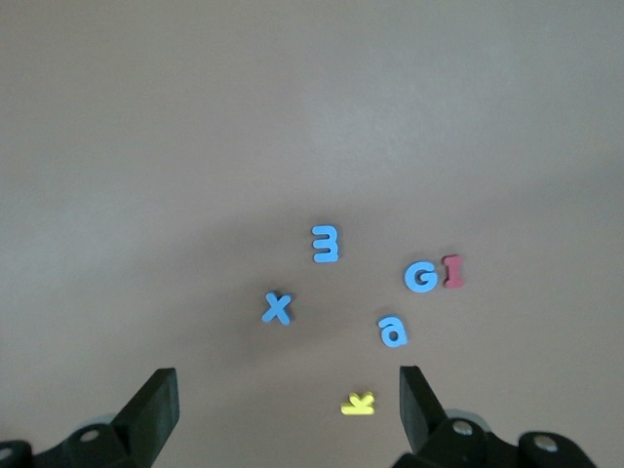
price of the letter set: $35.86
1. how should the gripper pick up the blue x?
gently, pinching it by its edges
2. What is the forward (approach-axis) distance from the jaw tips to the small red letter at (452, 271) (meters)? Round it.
0.22 m
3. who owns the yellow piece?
can't tell from the photo
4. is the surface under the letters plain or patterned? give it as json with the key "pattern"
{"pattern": "plain"}
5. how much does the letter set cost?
the letter set costs $35.86.
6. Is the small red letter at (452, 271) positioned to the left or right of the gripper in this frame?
right
